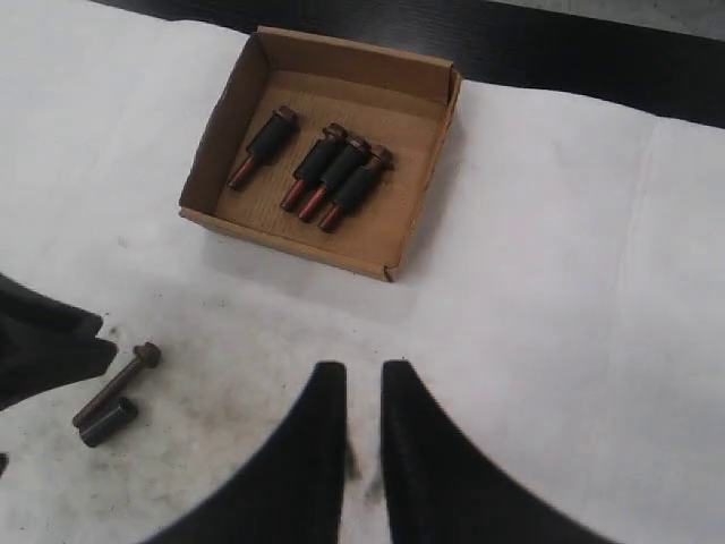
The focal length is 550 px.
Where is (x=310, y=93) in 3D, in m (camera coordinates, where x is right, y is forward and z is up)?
(-0.041, 0.436, 0.120)

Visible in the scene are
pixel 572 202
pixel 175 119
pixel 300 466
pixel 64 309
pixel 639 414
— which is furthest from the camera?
pixel 175 119

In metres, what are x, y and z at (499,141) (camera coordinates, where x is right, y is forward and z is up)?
(0.098, 0.403, 0.076)

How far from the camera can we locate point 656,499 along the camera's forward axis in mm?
328

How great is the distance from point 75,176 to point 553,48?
38.4 cm

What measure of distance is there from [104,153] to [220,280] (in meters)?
0.15

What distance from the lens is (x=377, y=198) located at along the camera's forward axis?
404 millimetres

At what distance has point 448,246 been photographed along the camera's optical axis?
388 millimetres

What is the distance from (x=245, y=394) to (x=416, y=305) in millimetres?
132

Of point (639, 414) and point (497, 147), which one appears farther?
point (497, 147)

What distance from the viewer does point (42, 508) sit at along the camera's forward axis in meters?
0.38

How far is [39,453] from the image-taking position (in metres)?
0.39

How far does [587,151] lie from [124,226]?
0.35 m

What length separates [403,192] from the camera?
1.320 feet

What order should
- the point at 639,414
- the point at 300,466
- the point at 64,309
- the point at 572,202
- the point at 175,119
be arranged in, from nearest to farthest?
the point at 300,466, the point at 64,309, the point at 639,414, the point at 572,202, the point at 175,119

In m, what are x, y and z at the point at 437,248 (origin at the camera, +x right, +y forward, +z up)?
(0.052, 0.389, -0.002)

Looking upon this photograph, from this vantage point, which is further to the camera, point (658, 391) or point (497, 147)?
point (497, 147)

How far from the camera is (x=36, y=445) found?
1.284 ft

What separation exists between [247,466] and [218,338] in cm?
33.0

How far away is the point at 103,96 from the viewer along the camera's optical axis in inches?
18.33

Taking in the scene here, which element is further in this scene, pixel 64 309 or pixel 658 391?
pixel 658 391

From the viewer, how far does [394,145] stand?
1.358 ft

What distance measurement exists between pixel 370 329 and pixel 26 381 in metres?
0.20
